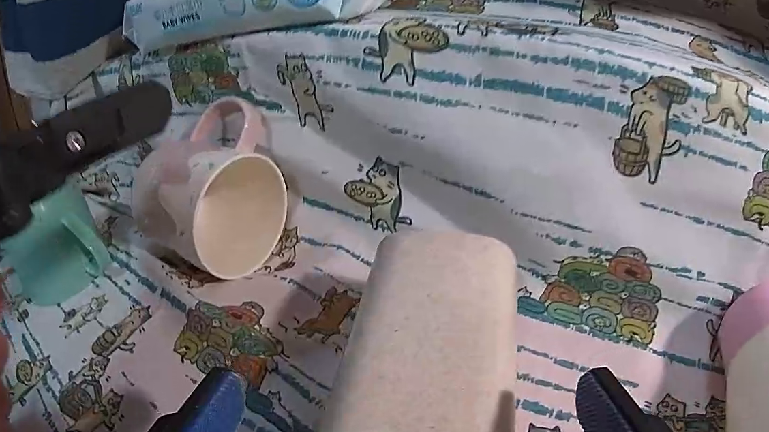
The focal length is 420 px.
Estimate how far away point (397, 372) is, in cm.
13.3
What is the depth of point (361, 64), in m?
0.213
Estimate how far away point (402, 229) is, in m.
0.265
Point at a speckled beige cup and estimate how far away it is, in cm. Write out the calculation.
Location: (425, 371)
Edge pixels: (341, 366), (516, 374)
Span in pixels = sqrt((516 - 341)^2 + (374 - 366)^2) = 175 px
True span ≈ 6.0 cm
Distance from the camera = focal length * true span / span in pixels = 420 * 6.0 / 175 = 14.4 cm
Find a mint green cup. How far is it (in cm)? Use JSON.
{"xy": [55, 247], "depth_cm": 23.1}
